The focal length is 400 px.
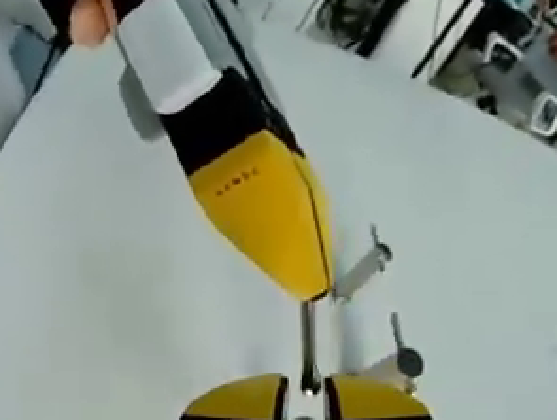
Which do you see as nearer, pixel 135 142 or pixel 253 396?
pixel 253 396

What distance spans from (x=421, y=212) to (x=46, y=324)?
13.59 inches

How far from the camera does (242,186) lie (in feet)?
0.338

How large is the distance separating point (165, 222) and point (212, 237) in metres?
0.036

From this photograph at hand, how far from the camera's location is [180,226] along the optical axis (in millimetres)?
279

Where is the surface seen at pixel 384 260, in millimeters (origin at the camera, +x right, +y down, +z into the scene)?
(67, 32, 245)

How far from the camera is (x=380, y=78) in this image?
1.780 feet

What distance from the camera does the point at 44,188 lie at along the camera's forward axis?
0.828ft

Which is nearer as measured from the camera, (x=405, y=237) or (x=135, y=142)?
(x=135, y=142)

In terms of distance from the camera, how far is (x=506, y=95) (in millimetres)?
1934

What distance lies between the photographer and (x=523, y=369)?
308 mm

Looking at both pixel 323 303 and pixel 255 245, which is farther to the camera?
pixel 323 303

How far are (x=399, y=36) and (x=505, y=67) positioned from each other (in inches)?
26.79

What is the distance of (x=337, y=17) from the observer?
2.379 meters

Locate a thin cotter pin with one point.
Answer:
(308, 343)

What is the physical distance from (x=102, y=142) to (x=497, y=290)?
1.297ft

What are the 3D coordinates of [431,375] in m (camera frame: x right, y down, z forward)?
(0.117, 0.128, 0.274)

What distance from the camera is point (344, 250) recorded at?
0.321 metres
